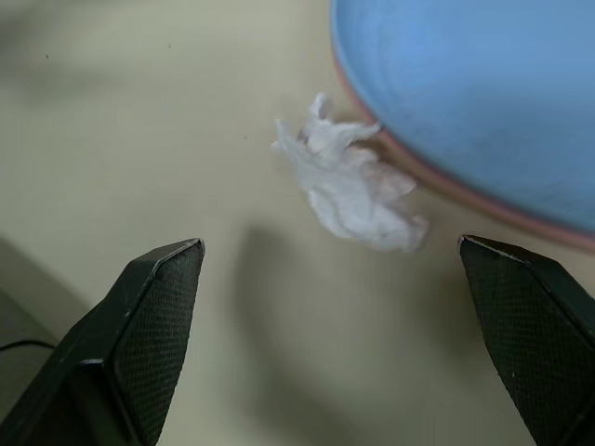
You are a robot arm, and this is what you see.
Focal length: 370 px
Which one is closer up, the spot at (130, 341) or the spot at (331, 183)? spot at (130, 341)
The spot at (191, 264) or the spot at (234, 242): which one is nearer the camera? spot at (191, 264)
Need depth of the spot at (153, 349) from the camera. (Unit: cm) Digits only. 6.8
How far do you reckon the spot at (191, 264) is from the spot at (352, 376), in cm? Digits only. 5.8
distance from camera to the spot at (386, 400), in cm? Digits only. 10.1
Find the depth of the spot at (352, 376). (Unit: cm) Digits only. 10.8
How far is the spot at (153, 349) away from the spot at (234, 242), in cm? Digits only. 7.3
